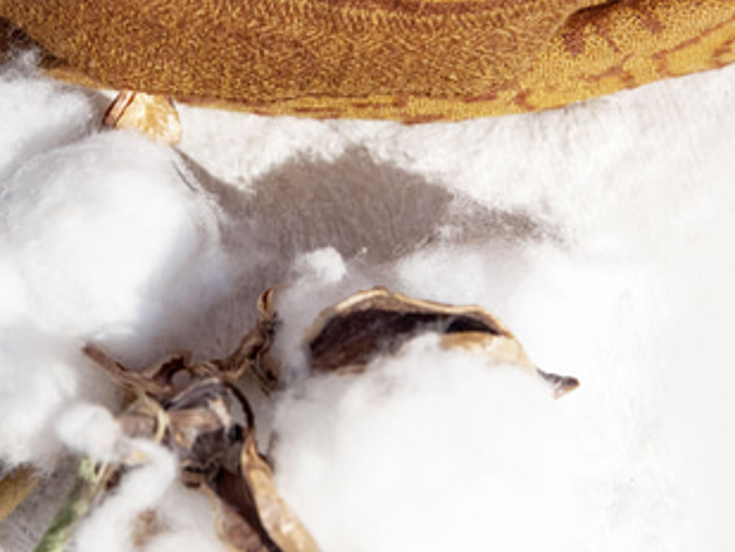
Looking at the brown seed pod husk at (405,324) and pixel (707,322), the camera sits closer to the brown seed pod husk at (405,324).
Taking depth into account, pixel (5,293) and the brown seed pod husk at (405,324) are 5.8cm apart.
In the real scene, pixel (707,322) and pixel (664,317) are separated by 0.7cm, point to point.
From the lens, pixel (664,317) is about 21.6cm away.
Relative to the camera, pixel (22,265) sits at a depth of 19.1cm.
